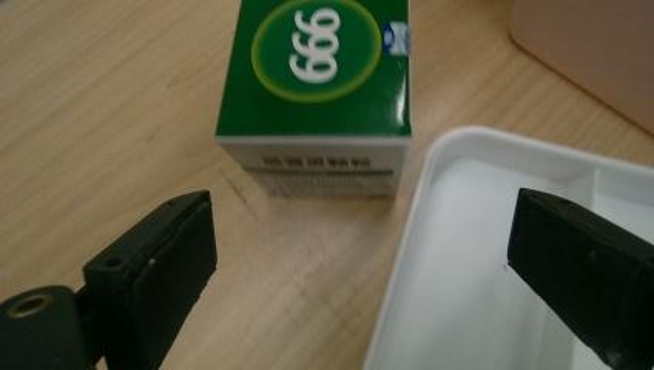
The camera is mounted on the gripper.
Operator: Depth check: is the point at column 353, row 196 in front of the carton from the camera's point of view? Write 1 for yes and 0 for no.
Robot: 0
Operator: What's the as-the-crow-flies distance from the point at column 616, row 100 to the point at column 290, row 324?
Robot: Around 220 millimetres, point to point.
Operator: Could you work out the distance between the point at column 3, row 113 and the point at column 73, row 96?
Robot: The distance is about 54 millimetres.
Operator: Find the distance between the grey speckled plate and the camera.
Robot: No grey speckled plate in view, so I can't say.
